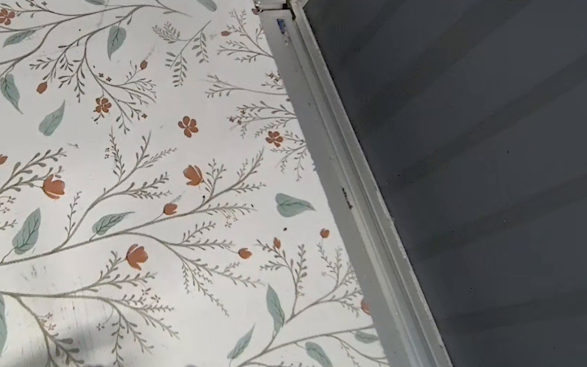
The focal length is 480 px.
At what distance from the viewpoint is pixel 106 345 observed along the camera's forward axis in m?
0.294

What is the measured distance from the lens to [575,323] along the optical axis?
0.379m

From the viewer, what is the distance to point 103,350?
29.3cm

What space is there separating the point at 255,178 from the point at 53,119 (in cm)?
16.3

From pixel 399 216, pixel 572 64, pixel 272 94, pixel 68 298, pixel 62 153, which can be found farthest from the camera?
pixel 399 216

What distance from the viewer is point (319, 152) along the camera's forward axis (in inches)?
17.66

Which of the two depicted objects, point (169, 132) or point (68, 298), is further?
point (169, 132)

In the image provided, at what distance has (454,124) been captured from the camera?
0.421 m

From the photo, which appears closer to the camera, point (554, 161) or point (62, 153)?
point (62, 153)

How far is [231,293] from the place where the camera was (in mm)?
346

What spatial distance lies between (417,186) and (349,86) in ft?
0.371

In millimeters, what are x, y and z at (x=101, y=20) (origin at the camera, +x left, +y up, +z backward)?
(161, 129, -370)

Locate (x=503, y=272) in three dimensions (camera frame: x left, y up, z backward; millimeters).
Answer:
(-138, -56, -411)

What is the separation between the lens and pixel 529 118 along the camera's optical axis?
373 mm

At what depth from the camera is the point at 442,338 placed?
467 mm

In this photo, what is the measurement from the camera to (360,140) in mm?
506

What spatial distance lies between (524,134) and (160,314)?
26.7cm

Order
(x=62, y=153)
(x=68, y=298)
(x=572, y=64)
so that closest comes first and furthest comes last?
1. (x=68, y=298)
2. (x=62, y=153)
3. (x=572, y=64)

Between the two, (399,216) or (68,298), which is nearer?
(68,298)

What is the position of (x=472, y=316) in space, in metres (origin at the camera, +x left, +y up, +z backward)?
(-0.125, -0.092, -0.441)

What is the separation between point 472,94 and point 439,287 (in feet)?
0.501

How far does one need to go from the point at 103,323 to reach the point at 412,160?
0.952ft

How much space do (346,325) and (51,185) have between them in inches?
9.04
